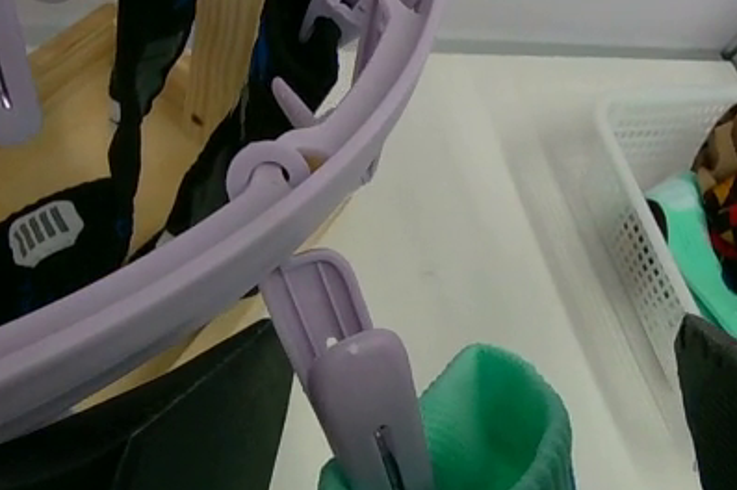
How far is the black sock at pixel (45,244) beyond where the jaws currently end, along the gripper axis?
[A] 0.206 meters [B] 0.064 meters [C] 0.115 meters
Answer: [A]
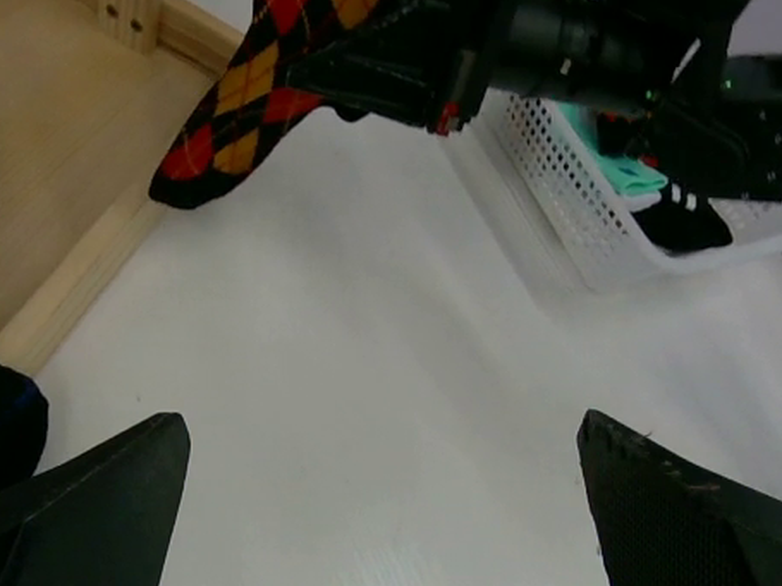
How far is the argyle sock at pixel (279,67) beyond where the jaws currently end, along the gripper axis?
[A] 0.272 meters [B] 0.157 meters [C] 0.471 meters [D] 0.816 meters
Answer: [A]
